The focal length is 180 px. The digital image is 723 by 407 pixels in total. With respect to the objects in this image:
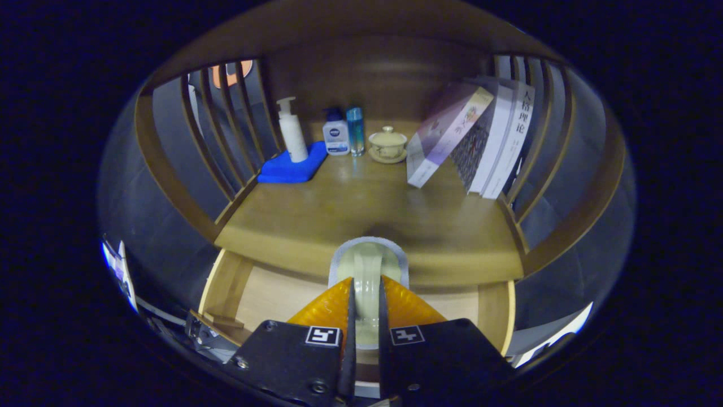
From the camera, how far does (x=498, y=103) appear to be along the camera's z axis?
0.168 meters

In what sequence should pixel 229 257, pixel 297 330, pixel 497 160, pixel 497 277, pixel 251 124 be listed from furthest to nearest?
pixel 251 124 → pixel 229 257 → pixel 497 160 → pixel 497 277 → pixel 297 330

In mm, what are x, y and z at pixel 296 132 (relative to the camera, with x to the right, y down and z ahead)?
(-154, -198, 354)

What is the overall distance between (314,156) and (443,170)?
0.296 m

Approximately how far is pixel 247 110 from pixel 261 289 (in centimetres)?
44.0

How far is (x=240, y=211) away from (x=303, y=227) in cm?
15.8

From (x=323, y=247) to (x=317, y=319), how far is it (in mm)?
177

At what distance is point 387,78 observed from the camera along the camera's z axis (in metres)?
0.286

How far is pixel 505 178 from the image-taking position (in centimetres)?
26.1

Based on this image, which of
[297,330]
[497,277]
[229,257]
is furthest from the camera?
[229,257]

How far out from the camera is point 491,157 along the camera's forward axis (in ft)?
0.798

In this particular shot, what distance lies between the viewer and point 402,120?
370mm

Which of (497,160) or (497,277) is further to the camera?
(497,160)

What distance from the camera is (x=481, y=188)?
301 millimetres

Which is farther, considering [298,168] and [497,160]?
[298,168]

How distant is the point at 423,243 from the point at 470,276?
0.289ft

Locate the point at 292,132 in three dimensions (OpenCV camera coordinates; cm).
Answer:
(-16.3, -19.6, 34.8)

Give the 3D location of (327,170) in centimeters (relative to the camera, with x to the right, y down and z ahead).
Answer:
(-8.6, -10.2, 39.1)

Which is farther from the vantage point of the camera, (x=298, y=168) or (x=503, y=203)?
(x=298, y=168)

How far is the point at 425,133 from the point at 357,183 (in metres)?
0.179

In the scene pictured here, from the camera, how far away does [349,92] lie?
324mm

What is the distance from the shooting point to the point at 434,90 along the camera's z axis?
0.290 meters

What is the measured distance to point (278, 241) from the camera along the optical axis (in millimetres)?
264
